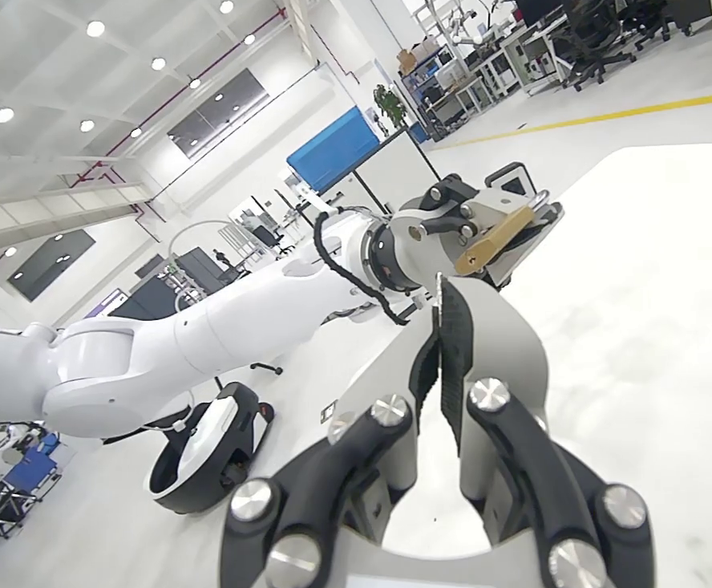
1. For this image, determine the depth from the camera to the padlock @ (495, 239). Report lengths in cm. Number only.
18.7
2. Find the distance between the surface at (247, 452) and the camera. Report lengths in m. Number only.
2.355
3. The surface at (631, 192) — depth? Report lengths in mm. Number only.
444
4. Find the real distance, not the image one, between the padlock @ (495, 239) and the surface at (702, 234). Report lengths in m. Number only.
0.288
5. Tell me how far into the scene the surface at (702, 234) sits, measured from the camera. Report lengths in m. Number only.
0.311
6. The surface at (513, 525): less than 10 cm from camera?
yes
